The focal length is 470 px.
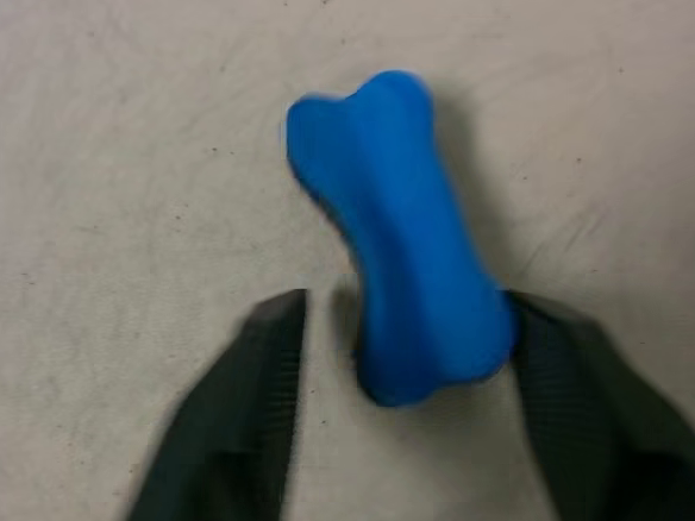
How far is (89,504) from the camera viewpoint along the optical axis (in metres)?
0.119

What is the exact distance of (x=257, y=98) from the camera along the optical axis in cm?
13.4

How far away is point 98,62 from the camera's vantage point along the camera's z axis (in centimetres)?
14.4

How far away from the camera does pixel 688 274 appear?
0.350 ft

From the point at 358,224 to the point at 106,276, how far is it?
0.243 ft

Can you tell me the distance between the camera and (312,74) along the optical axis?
0.439ft

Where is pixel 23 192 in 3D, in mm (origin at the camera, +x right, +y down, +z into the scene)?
(-96, -20, 139)

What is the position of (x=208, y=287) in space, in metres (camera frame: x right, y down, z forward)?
(-0.037, 0.007, 0.124)

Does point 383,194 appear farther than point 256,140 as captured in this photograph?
No

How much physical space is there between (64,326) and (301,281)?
0.219ft

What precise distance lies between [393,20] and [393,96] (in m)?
0.042

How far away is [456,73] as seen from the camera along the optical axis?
0.412 feet

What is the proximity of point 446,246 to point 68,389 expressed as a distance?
105 mm

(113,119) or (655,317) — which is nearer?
(655,317)

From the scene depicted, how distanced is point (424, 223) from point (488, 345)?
0.028 meters

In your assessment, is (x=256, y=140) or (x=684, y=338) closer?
(x=684, y=338)

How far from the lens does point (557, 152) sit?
0.385ft

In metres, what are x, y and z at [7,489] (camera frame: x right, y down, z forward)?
(-0.088, 0.059, 0.122)

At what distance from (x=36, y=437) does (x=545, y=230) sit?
0.463 feet

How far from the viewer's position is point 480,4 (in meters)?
0.128

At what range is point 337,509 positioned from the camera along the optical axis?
0.341 ft
